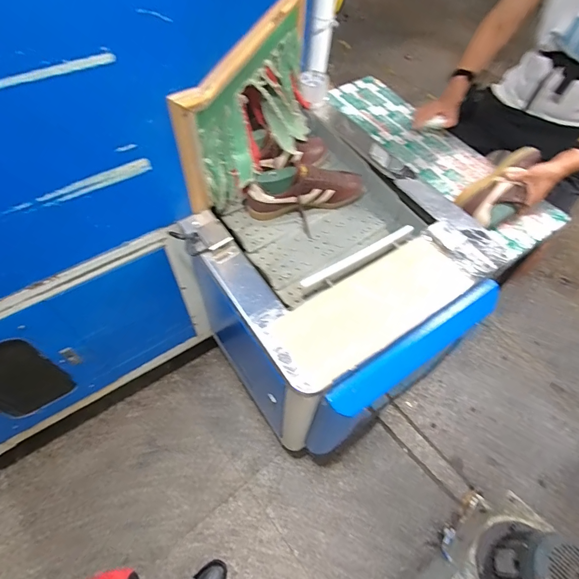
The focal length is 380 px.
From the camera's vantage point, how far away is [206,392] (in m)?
1.473

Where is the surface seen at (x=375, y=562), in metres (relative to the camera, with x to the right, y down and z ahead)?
(0.273, 0.862, 1.207)

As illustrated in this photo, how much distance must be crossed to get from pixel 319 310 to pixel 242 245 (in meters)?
0.265

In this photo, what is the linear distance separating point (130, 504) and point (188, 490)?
0.186 m

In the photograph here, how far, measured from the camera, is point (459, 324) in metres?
0.870

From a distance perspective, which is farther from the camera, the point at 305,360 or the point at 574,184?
the point at 574,184

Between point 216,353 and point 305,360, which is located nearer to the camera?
point 305,360

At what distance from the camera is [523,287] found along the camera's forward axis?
178.5 cm

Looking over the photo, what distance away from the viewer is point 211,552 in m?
1.191

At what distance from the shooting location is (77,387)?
3.714 ft

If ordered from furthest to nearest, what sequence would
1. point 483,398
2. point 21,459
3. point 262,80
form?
1. point 483,398
2. point 21,459
3. point 262,80

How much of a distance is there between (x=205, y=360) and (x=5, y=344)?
2.590 feet

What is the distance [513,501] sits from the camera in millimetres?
1091

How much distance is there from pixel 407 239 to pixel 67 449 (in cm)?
131.9

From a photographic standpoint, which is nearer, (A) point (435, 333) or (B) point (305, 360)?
(B) point (305, 360)

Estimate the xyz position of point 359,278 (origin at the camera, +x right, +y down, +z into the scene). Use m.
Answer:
(0.155, -0.024, 0.841)

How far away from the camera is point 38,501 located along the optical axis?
123.9cm

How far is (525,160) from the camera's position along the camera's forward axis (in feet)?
3.293

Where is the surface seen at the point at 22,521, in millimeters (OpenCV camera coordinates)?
(-849, 737, 1214)

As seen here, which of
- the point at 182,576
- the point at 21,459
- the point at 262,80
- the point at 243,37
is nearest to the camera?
the point at 243,37

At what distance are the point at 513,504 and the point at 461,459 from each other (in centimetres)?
33.4

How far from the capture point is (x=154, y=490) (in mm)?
1283

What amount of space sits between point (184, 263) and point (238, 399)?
2.185ft
